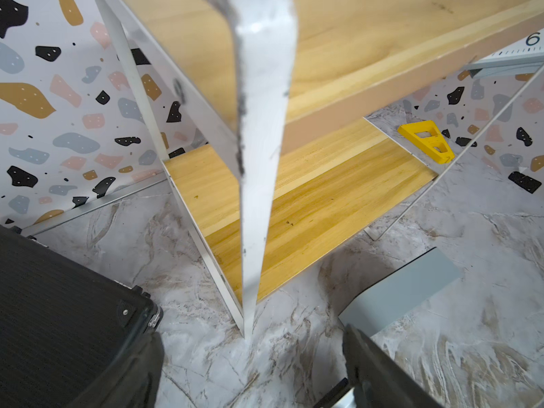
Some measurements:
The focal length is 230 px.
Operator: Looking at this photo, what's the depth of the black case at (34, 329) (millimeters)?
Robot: I'd estimate 272 millimeters.
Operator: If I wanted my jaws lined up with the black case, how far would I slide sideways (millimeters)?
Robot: Should be 262 millimeters to the left.
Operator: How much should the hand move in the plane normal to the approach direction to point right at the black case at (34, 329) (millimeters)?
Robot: Move 262 millimeters to the left and 151 millimeters down.
